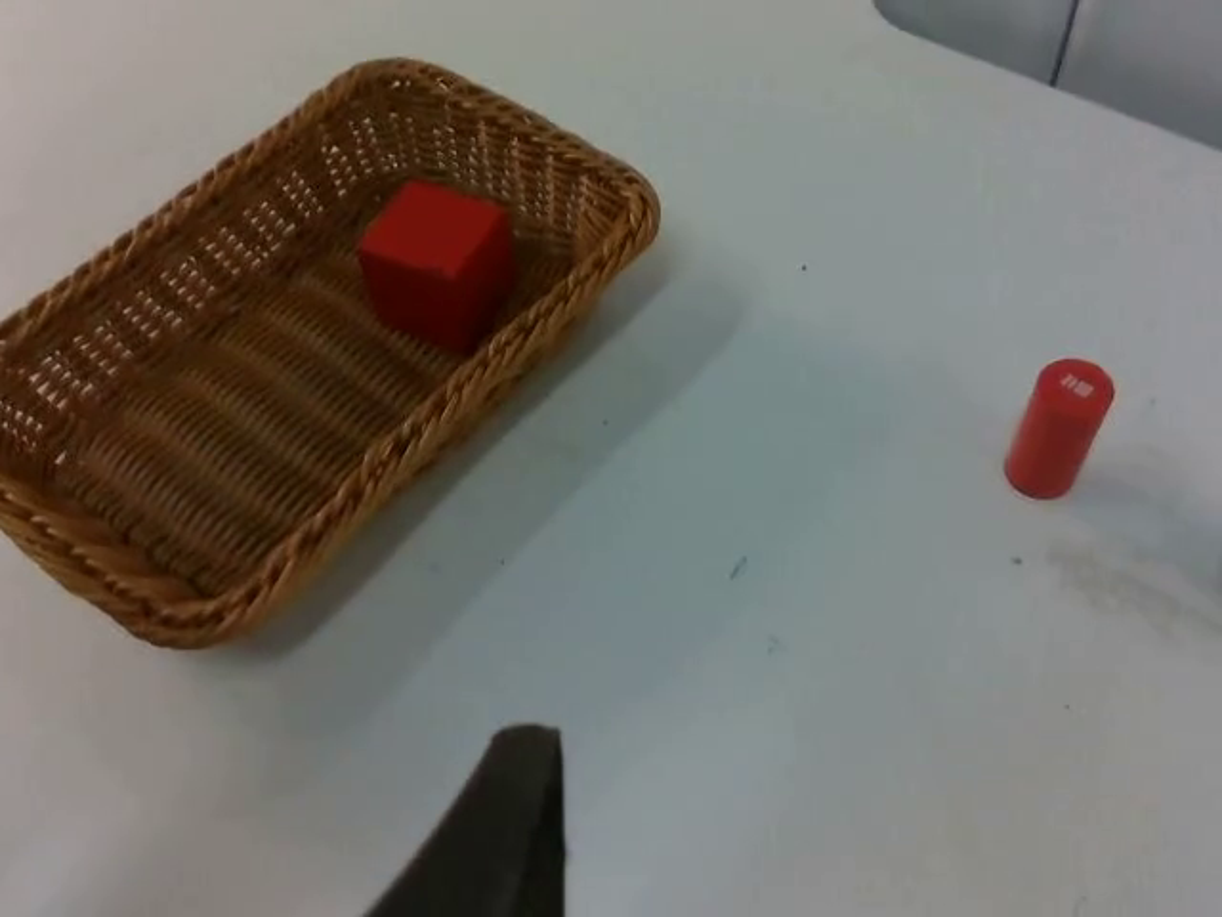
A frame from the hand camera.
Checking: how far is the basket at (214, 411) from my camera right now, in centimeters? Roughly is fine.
Somewhere near 53 cm.
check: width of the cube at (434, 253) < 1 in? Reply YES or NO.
NO
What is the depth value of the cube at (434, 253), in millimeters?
It's roughly 505 mm from the lens.
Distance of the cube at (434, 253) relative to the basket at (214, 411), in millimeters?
roughly 126 mm
